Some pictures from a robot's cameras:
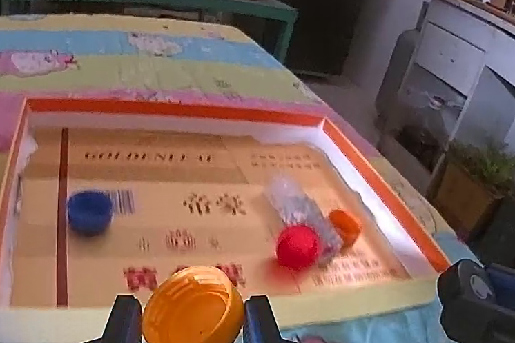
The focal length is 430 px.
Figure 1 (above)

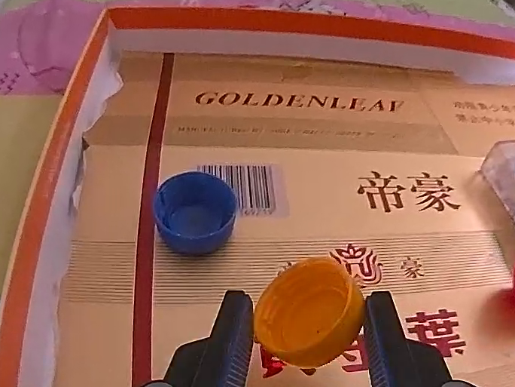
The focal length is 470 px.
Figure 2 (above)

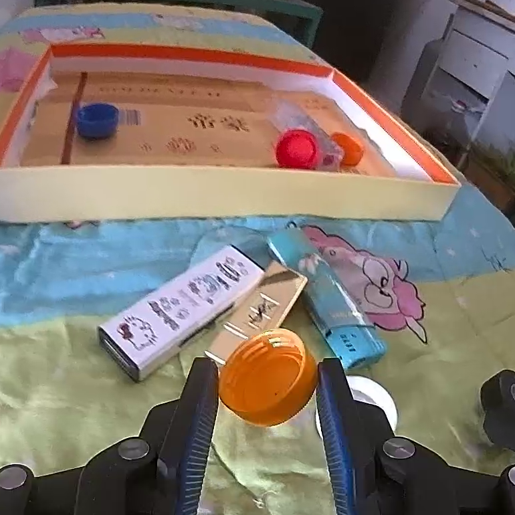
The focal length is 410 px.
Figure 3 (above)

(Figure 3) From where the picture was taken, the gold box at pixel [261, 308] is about 16.8 centimetres away.
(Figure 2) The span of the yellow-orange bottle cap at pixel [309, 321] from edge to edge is 3.1 centimetres.
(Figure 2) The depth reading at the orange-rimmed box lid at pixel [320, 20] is 26.0 centimetres.
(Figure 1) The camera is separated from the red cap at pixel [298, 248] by 27.7 centimetres.
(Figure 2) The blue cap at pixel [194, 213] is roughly 3.1 centimetres across.
